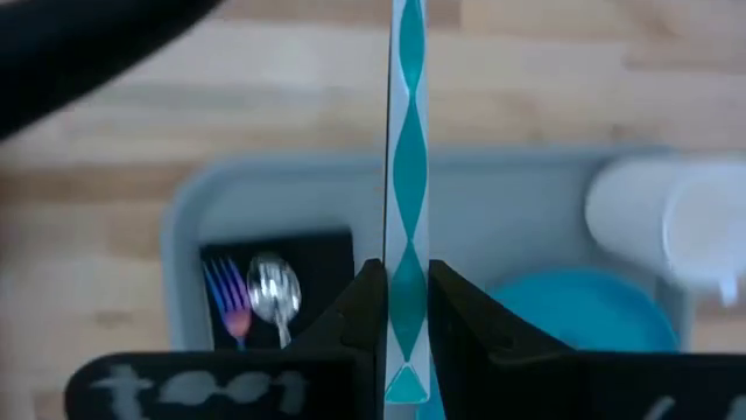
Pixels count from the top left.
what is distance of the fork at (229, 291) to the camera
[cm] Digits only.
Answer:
30.5
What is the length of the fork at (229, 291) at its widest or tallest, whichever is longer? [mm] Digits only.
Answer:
66
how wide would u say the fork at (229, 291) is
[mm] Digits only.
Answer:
25
